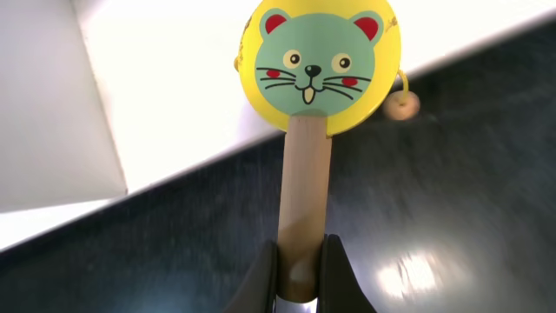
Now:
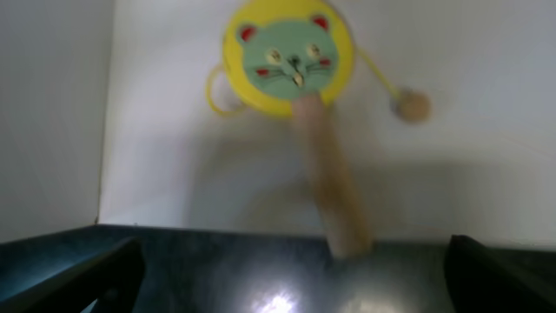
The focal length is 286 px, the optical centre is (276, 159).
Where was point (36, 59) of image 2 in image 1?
[47, 95]
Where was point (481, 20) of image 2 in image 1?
out of view
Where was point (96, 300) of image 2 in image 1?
on the gripper
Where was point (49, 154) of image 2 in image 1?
[74, 150]
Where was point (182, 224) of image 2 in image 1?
[173, 167]
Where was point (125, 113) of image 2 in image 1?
[113, 116]
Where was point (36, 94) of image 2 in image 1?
[54, 115]
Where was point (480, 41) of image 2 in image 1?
out of view
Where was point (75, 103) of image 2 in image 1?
[79, 118]
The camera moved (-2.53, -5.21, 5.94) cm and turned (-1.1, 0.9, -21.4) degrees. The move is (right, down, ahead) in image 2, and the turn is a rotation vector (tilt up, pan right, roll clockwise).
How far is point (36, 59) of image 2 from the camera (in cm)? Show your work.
Same point in image 1: (47, 95)
Lens distortion: small
Without the rotation = (47, 95) rotated by (1.1, -0.9, 21.4) degrees = (79, 7)
Disparity in y = 7 − 59 = -52 px
Pixels from centre = 7 − 159 = -152 px
Depth = (focal length × move down − pixels from centre × move ahead) ÷ disparity = (286 × (-5.21) − (-152) × 5.94) ÷ (-52) = (-1490.06 − (-902.88)) ÷ (-52) = -587.18 ÷ (-52) = 11.3 cm
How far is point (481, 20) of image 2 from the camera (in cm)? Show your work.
Same point in image 1: out of view, so can't triangulate
Estimated depth ≈ 11.3 cm
